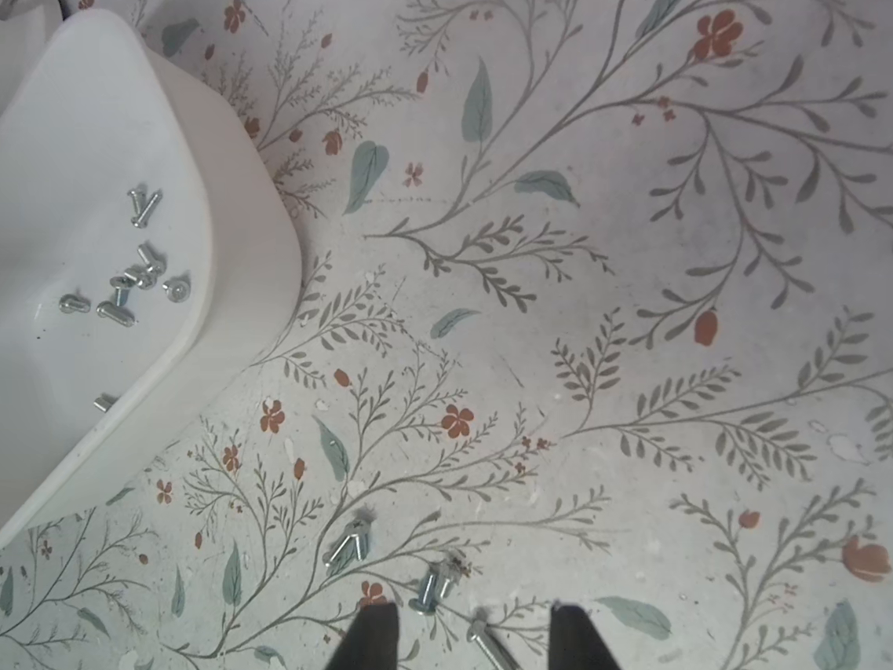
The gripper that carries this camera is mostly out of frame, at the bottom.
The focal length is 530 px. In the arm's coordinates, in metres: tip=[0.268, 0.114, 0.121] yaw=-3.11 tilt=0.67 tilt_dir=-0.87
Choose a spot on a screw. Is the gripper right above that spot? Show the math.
Screw: pixel (479, 633)
Going straight down, the gripper lands at: (607, 497)
Gap right in the picture ~ -0.051 m
Gap up in the picture ~ -0.054 m
Picture right, in the arm's axes = (cos(yaw), sin(yaw)) = (cos(-3.11), sin(-3.11)) = (-1.000, -0.032)
Picture up, in the arm's axes = (-sin(yaw), cos(yaw)) = (0.032, -1.000)
Move = gap right * picture right + gap up * picture up = -0.051 * (-1.000, -0.032) + (-0.054) * (0.032, -1.000) = (0.049, 0.056) m
Goal = tip + move = (0.268, 0.114) + (0.049, 0.056) = (0.317, 0.170) m
Distance to move = sqrt(0.049**2 + 0.056**2) = 0.074 m
Lined up (within 0.02 m)? 0.074 >= 0.02, so no
